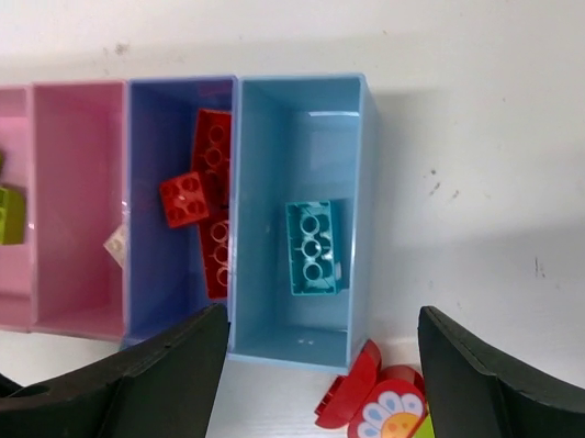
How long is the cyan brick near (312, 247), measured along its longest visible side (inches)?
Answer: 2.5 in end to end.
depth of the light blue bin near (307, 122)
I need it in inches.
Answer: It's roughly 12.2 in from the lens.
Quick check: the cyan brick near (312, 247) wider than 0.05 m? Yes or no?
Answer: No
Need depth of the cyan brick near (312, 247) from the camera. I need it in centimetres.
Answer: It's roughly 29.5 cm from the lens.
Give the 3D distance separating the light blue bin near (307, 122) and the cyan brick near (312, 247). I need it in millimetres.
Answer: Straight line: 92 mm.
